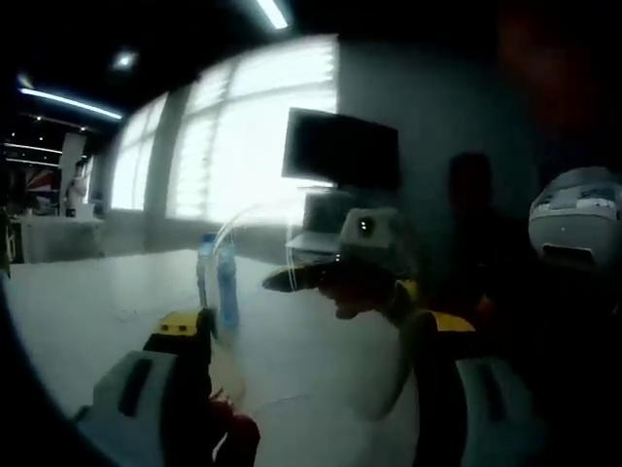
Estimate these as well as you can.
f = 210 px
**Determine whether the surface at (363, 119) is located at a distance greater than 2 metres from the camera. Return a boolean.**
false

**Next, the distance between the surface at (227, 176) and the surface at (439, 82).**
1.88 metres

**From the camera, how far is the surface at (439, 82)?**
1.04 metres

**From this vantage point, how far off is the surface at (300, 144)?**
0.92 metres

